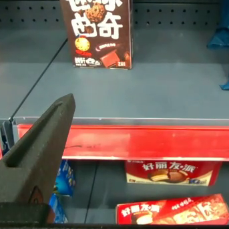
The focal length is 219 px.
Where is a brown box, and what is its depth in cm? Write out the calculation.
Location: (99, 25)
Endpoints: (67, 29), (130, 29)
Span in pixels = 130 - 67 = 63 px
Real span: about 9.1 cm
Distance = focal length * real span / span in pixels = 219 * 9.1 / 63 = 31.6 cm
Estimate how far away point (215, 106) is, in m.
0.267
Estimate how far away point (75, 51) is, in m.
0.329
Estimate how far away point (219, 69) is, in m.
0.344
